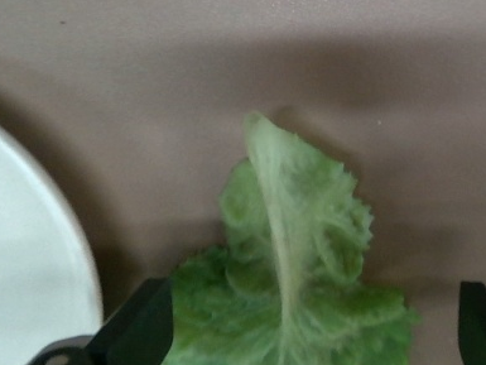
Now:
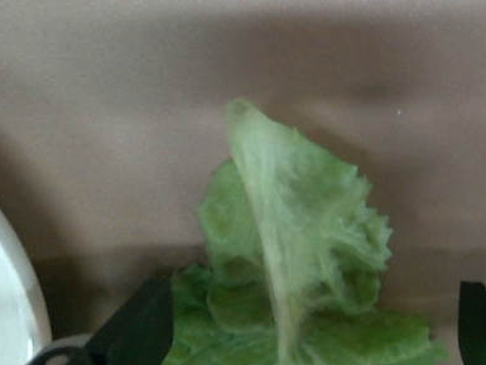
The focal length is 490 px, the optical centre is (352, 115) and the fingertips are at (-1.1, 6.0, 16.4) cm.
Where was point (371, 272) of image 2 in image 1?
[357, 250]
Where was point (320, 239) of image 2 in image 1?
[315, 222]
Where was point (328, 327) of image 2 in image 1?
[322, 295]
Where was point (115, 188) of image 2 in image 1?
[153, 183]
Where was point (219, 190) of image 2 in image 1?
[236, 183]
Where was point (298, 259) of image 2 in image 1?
[298, 237]
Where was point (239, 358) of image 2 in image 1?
[250, 321]
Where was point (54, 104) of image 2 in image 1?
[107, 115]
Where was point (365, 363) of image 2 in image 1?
[351, 323]
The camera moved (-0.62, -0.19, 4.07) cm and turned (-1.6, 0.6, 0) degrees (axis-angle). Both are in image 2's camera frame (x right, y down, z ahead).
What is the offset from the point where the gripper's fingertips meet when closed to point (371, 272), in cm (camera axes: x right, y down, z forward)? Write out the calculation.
In image 1: (357, 250)
Lens distortion: small
Corrected for the turn = (357, 250) rotated by (1.6, -0.6, 0) degrees = (352, 235)
Shift in y = 235 - 272 = -37 px
Pixels from centre = 235 - 115 = 120 px
Depth = (focal length * move down - pixels from centre * move ahead) / shift = (490 * (-0.19) - 120 * 4.07) / (-37) = (-93.1 - 488.4) / (-37) = -581.5 / (-37) = 15.7 cm
Right of the camera = (x - centre x) * depth / focal length = (371 - 352) * 15.7 / 490 = 0.6 cm
Down from the camera = (y - centre y) * depth / focal length = (272 - 115) * 15.7 / 490 = 5.0 cm
Offset = (right, down, depth) - fingertips = (0.6, 5.0, 15.7) - (-1.1, 6.0, 16.4) = (1.7, -1.0, -0.7) cm
Between the fingers? yes
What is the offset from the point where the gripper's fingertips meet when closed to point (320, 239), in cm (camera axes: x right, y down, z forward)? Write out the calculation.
In image 1: (315, 222)
Lens distortion: small
Corrected for the turn = (315, 222) rotated by (1.6, -0.6, 0) degrees = (310, 208)
Shift in y = 208 - 239 = -31 px
Pixels from centre = 208 - 115 = 93 px
Depth = (focal length * move down - pixels from centre * move ahead) / shift = (490 * (-0.19) - 93 * 4.07) / (-31) = (-93.1 - 378.51) / (-31) = -471.61 / (-31) = 15.2 cm
Right of the camera = (x - centre x) * depth / focal length = (320 - 352) * 15.2 / 490 = -1.0 cm
Down from the camera = (y - centre y) * depth / focal length = (239 - 115) * 15.2 / 490 = 3.8 cm
Offset = (right, down, depth) - fingertips = (-1.0, 3.8, 15.2) - (-1.1, 6.0, 16.4) = (0.1, -2.2, -1.2) cm
Between the fingers? no
